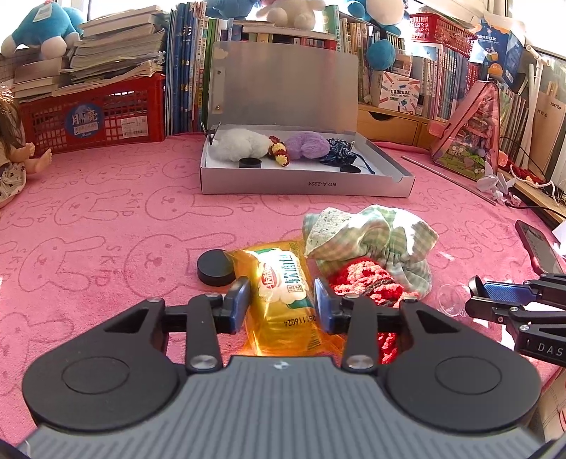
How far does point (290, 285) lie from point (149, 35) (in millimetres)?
522

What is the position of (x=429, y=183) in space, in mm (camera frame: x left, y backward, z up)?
(-276, -442, 72)

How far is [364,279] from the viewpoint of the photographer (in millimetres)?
167

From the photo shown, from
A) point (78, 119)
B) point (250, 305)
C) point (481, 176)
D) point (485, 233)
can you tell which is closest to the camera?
point (250, 305)

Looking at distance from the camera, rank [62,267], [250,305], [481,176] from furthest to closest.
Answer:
[481,176] > [62,267] > [250,305]

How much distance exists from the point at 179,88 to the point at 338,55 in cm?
34.5

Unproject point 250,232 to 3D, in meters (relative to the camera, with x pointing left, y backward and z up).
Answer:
(0.032, -0.263, -0.010)

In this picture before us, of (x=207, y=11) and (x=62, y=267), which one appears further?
(x=207, y=11)

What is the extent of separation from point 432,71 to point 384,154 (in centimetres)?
37.4

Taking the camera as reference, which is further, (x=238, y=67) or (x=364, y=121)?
(x=364, y=121)

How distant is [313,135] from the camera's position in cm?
42.7

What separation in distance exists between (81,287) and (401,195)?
41.0 centimetres

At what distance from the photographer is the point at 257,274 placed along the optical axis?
14.6 centimetres

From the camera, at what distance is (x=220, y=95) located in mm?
474

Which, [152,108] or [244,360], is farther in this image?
[152,108]

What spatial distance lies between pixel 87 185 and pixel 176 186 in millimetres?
149

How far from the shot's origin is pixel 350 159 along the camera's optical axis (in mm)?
427

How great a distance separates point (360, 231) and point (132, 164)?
380mm

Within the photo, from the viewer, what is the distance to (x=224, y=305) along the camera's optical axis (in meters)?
0.104

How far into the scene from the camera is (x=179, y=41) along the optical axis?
404mm

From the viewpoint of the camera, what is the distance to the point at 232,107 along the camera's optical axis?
48.9 centimetres

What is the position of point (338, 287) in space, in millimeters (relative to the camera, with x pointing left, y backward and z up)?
(-37, -171, -44)

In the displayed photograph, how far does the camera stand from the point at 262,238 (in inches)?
10.14
